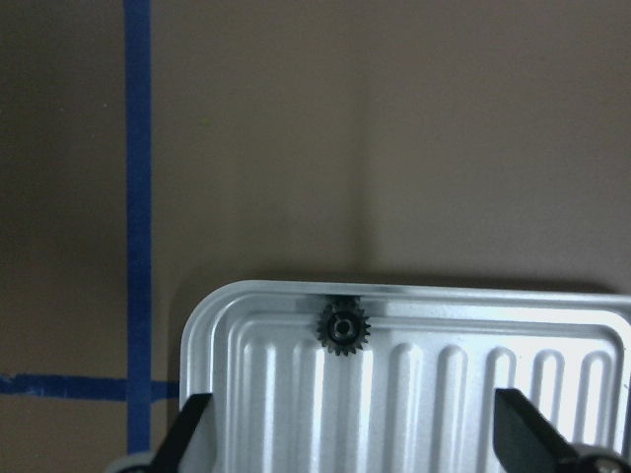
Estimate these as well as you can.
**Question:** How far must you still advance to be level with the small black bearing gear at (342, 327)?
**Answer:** About 2.3 centimetres.

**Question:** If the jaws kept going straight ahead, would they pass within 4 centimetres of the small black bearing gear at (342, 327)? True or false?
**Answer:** True.

